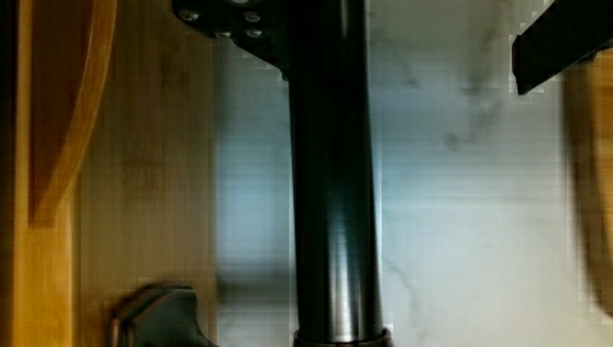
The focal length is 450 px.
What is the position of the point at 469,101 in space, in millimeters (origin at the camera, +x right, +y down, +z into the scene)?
(69, -30, 199)

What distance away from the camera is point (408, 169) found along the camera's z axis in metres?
0.198

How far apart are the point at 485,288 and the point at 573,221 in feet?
0.154

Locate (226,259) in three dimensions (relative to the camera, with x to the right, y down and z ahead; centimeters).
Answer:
(-3.9, 4.1, 20.0)

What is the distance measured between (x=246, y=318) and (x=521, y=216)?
128 millimetres

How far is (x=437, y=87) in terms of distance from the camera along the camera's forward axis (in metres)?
0.200

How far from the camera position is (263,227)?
0.201m

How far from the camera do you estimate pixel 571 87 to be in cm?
19.2

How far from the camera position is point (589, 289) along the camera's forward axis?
188 mm

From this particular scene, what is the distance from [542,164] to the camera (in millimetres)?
194

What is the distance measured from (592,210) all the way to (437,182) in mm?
62

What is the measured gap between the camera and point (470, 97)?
199mm

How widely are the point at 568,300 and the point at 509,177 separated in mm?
57

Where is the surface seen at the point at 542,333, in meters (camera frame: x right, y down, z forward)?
(0.097, 0.069, 0.188)

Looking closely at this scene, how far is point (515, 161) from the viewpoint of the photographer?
0.639 ft

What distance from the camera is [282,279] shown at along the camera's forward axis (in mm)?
199

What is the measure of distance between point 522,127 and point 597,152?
0.100 ft

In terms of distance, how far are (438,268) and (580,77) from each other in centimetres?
9.9
